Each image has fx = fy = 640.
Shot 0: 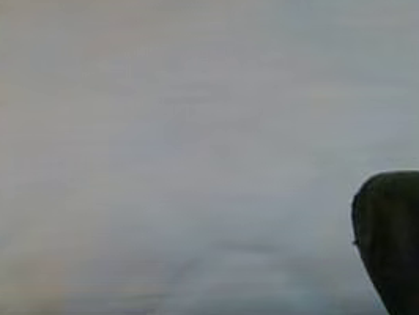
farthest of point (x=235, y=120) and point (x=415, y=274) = Point (x=235, y=120).
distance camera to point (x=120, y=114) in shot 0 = 0.525m.
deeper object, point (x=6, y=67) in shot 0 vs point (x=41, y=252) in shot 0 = Point (x=6, y=67) in shot 0.
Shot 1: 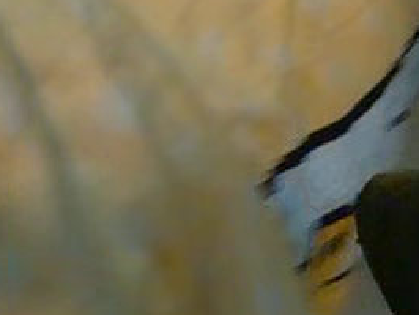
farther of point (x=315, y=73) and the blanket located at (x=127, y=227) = Point (x=315, y=73).
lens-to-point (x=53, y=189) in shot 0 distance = 0.452m.
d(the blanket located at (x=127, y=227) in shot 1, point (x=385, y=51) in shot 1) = 0.133m.
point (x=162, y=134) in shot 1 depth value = 0.158m.
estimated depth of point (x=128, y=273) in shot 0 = 0.411m.
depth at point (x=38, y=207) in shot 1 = 0.115m.
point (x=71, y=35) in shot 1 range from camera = 0.147m.
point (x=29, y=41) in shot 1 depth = 0.134m.
